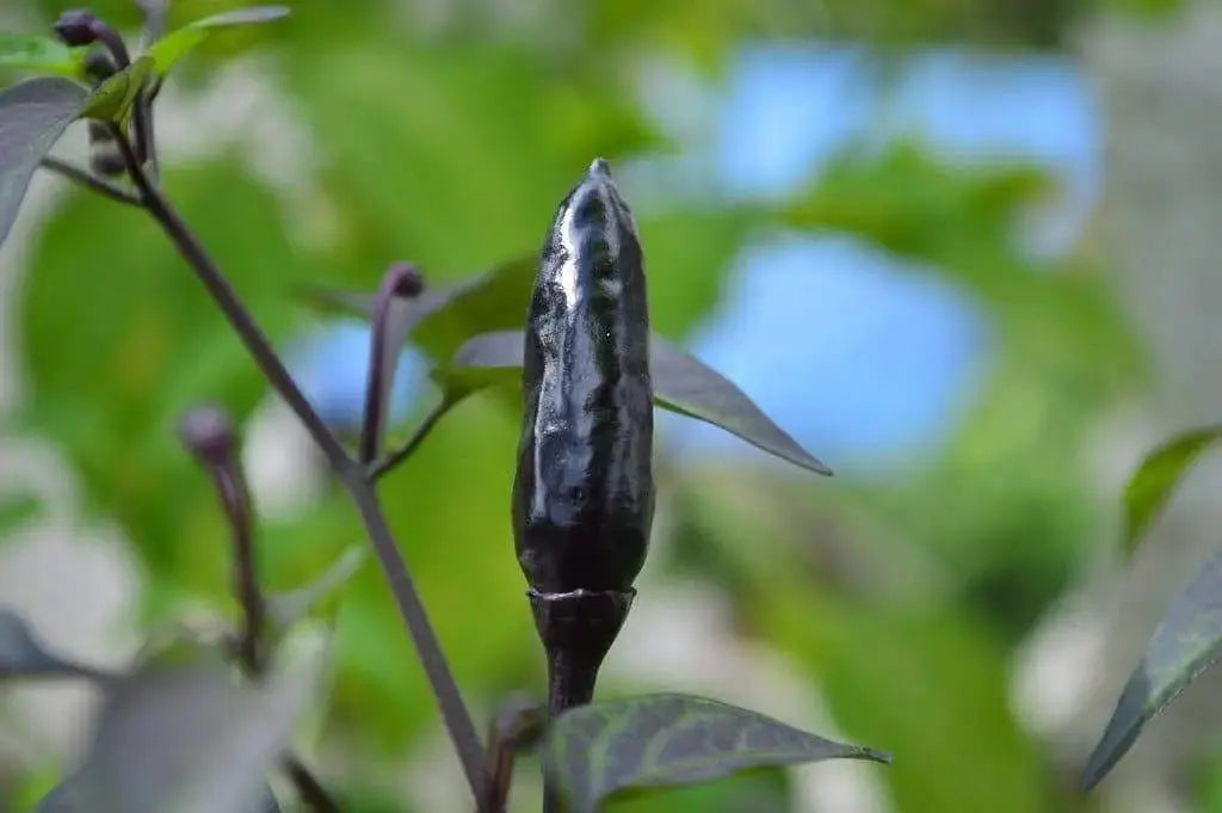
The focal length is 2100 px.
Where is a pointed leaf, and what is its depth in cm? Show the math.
Pixel: (668, 390)
Endpoints: (460, 350), (829, 470)
Apparent size = sqrt((829 - 460)**2 + (470 - 350)**2) = 388 px
Real size ~ 3.3 cm
Depth = focal length * real size / apparent size = 2100 * 3.3 / 388 = 17.9 cm
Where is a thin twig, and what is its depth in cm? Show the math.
Pixel: (339, 464)
Endpoints: (118, 133), (480, 788)
Apparent size = sqrt((480 - 118)**2 + (788 - 133)**2) = 748 px
Real size ~ 6.3 cm
Depth = focal length * real size / apparent size = 2100 * 6.3 / 748 = 17.7 cm
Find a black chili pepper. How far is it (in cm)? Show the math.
Pixel: (587, 433)
Endpoints: (576, 702), (597, 164)
Apparent size = sqrt((597 - 576)**2 + (702 - 164)**2) = 538 px
Real size ~ 4.1 cm
Depth = focal length * real size / apparent size = 2100 * 4.1 / 538 = 16.0 cm
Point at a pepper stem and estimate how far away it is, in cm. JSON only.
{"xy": [576, 640], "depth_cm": 16.2}
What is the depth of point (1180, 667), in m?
0.155
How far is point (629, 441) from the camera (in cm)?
15.9
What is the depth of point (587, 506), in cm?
15.9
